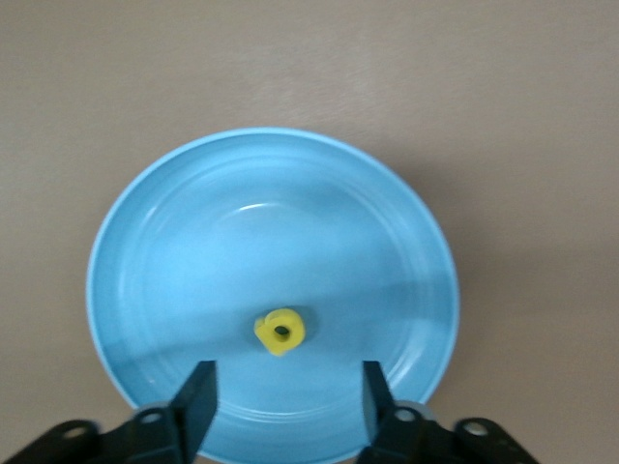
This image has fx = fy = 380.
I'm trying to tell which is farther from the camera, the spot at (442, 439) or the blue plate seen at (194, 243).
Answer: The blue plate seen at (194, 243) is more distant.
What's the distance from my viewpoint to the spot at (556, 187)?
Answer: Looks like 0.204 metres.
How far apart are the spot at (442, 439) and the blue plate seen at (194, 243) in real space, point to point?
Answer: Roughly 0.157 metres.
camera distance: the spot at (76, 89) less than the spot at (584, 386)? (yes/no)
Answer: Yes
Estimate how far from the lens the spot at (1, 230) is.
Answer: The camera is 0.216 metres from the spot at (1, 230).
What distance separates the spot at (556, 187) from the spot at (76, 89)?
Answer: Somewhere around 0.264 metres.
